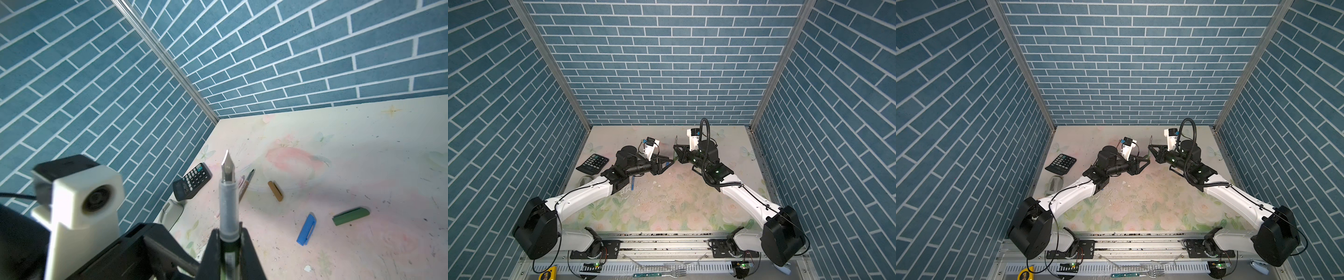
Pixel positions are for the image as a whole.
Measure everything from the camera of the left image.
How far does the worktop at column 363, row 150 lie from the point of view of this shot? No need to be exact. approximately 35cm
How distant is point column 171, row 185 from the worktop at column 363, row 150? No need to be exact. approximately 71cm
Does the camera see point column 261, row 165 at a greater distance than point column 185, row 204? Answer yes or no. no
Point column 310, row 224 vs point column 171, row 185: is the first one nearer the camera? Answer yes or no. yes
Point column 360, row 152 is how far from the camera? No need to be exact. approximately 35cm
